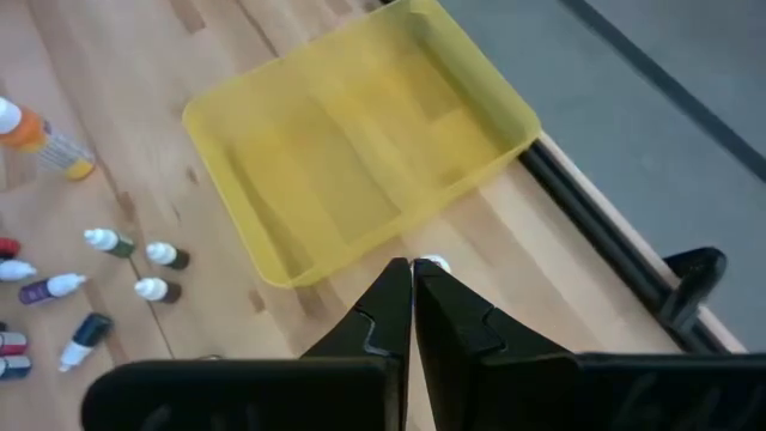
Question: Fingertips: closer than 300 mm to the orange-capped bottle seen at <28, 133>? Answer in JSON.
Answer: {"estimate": false}

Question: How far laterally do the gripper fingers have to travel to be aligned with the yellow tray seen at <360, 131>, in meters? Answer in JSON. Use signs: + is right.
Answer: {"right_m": -0.031}

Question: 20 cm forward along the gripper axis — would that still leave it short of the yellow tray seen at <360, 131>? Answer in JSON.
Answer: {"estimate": true}

